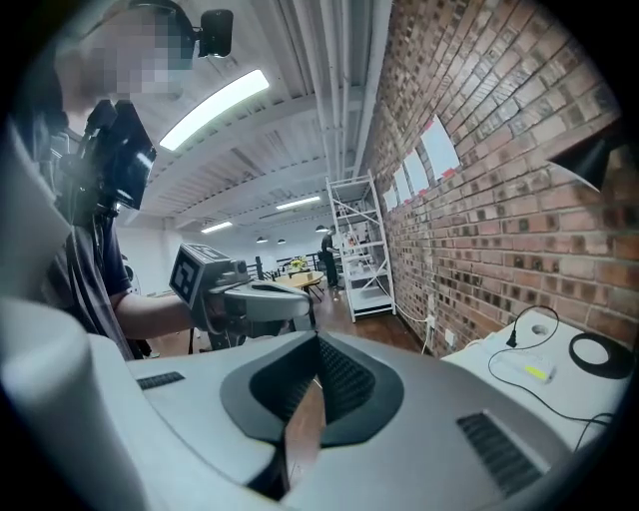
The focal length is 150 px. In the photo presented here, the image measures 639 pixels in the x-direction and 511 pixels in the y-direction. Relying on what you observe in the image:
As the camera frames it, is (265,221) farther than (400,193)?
Yes

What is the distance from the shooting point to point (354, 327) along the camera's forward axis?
1.749m

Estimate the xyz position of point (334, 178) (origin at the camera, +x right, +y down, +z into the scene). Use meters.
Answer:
(0.376, -1.664, 3.094)

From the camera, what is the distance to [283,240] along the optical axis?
4146 millimetres

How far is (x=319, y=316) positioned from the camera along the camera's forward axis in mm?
2280

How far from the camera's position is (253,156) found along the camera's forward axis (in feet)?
7.557

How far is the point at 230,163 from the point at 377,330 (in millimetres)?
3513

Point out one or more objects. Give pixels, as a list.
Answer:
- plug (512, 339)

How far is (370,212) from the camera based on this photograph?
1.820 meters

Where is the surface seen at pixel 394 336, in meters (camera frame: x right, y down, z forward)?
(0.814, 0.882, 1.373)

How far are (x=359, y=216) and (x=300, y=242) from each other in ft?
8.424

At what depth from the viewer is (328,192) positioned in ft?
6.087

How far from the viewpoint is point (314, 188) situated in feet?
12.299

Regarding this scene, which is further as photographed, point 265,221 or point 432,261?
point 265,221

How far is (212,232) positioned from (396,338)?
16.866 feet

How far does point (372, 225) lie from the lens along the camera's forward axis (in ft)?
7.218

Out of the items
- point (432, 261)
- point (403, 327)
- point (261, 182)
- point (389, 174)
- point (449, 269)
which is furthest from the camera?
point (261, 182)

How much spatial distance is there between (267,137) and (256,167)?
85.9 centimetres
